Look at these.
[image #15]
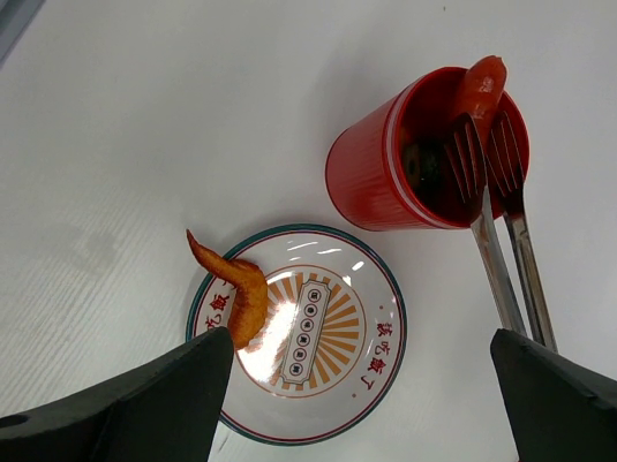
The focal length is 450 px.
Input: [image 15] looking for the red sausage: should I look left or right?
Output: right
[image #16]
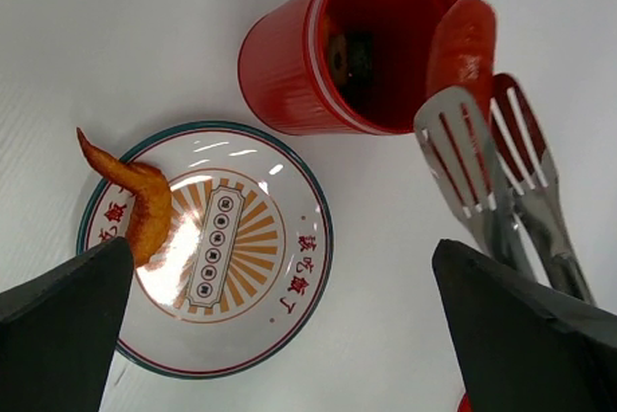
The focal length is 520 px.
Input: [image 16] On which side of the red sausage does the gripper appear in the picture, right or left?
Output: left
